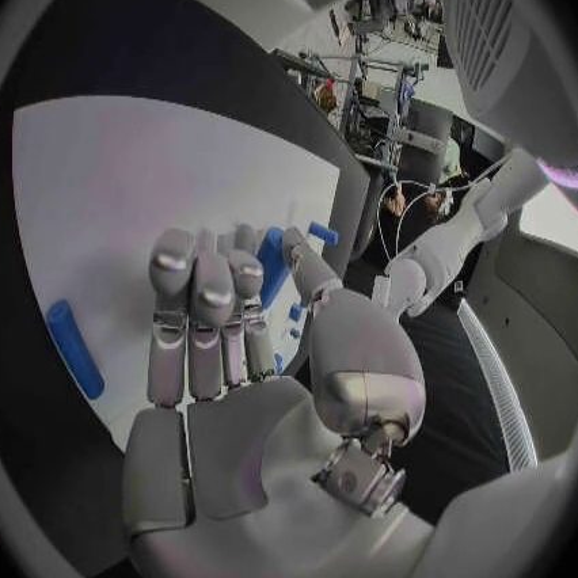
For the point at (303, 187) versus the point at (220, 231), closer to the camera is the point at (220, 231).
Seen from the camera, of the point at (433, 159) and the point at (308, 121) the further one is the point at (433, 159).
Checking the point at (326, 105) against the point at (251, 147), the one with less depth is the point at (251, 147).
